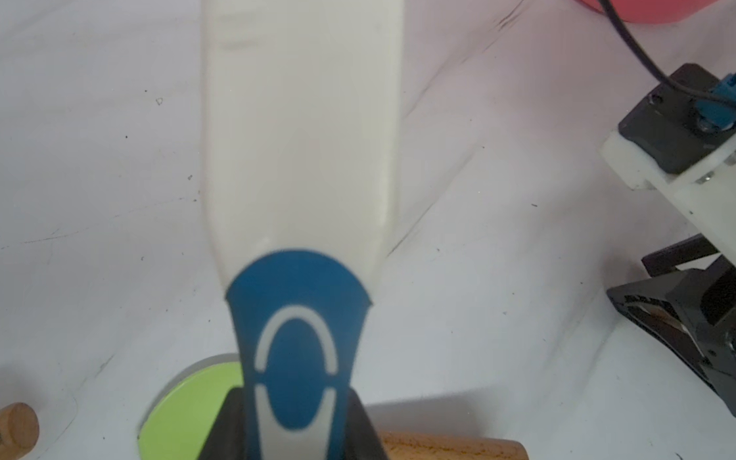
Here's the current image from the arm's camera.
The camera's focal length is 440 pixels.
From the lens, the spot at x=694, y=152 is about 20.2 cm away.
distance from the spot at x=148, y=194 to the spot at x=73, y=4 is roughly 13.7 cm
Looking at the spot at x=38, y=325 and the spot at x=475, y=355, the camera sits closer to the spot at x=38, y=325.
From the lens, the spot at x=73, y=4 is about 25.1 cm away.
